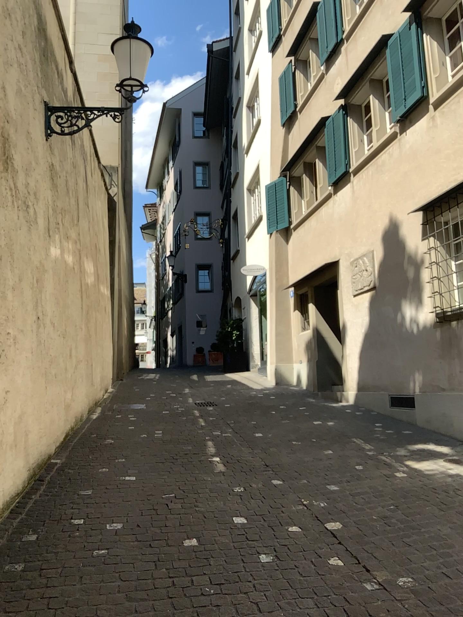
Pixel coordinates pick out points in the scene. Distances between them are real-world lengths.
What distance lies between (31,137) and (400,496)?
14.6ft

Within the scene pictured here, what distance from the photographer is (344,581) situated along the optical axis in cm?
289

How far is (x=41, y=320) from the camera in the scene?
4703 millimetres

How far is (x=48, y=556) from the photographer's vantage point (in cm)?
310

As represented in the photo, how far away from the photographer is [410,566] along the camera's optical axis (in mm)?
3051

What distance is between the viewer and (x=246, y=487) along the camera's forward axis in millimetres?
4414

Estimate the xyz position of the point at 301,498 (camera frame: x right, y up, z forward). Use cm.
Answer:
(55, -154, 414)

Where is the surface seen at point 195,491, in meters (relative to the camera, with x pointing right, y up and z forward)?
(-0.31, -1.53, 4.28)

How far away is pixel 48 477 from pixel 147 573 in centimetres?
192

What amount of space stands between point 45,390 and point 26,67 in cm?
298

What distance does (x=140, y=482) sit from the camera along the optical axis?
4.47 m

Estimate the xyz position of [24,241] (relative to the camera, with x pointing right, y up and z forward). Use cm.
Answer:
(-177, 56, 439)

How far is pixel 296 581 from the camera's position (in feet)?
9.46

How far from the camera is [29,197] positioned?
178 inches

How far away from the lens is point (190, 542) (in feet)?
10.9
